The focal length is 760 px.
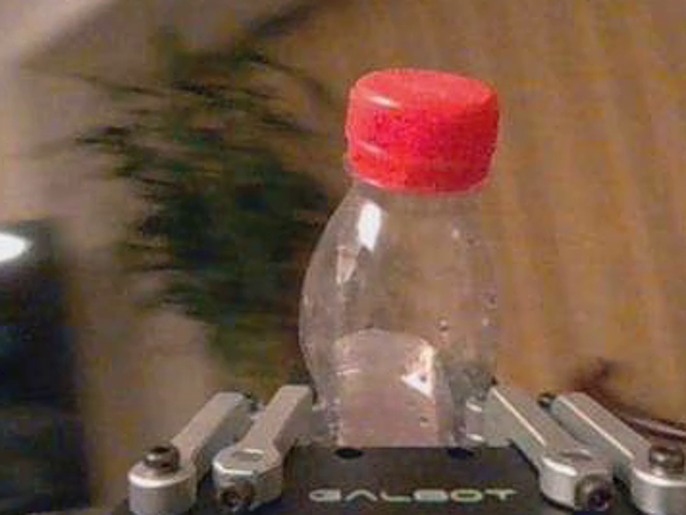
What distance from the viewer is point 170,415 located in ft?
9.120

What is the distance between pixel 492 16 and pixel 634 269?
2.819 feet

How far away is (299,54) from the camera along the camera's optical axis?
2.634 m

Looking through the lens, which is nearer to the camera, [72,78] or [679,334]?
[679,334]

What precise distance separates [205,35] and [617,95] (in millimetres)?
1452

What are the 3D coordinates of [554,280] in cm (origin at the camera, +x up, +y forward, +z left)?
(-6.4, 216.9, -60.6)

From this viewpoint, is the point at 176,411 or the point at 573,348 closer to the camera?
the point at 573,348

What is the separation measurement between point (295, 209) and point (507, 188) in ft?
2.150

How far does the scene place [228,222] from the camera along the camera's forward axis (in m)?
1.993

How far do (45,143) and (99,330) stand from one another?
2.220 feet

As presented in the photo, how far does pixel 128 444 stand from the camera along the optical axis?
258.3 centimetres

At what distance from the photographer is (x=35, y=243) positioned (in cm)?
226.5

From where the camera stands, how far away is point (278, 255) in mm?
2064

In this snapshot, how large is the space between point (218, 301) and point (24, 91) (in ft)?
3.823

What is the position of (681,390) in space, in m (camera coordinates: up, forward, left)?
(-0.343, 1.960, -0.875)

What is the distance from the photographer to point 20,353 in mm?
2185

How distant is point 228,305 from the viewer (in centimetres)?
202.2

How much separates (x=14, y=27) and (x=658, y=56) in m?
2.007

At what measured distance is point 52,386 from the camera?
221.4cm

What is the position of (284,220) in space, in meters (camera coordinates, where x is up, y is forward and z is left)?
(0.103, 2.073, 0.162)
